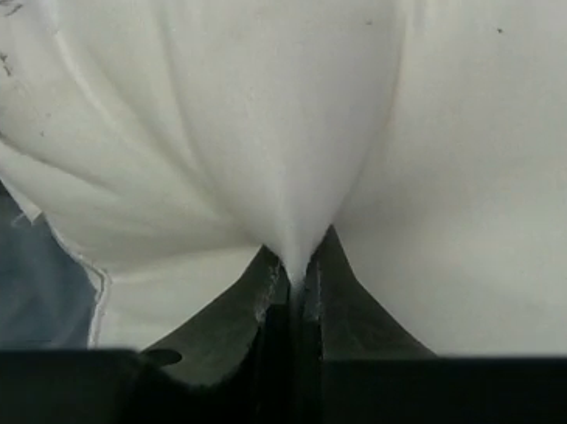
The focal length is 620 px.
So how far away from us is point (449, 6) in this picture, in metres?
0.176 metres

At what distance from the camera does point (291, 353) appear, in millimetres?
85 millimetres

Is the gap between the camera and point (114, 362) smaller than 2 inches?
yes

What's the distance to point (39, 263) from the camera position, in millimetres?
478 millimetres

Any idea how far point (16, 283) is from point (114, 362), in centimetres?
49.1 centimetres

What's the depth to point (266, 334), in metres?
0.086 metres

